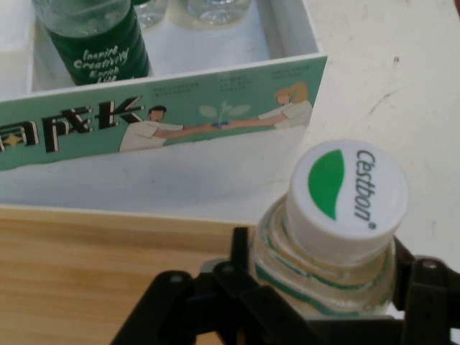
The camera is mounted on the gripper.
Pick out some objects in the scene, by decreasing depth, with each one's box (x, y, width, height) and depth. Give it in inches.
- light wooden board: [0, 208, 236, 137]; 11.9 in
- white and green box: [0, 0, 326, 170]; 11.6 in
- green labeled bottle: [32, 0, 118, 85]; 11.0 in

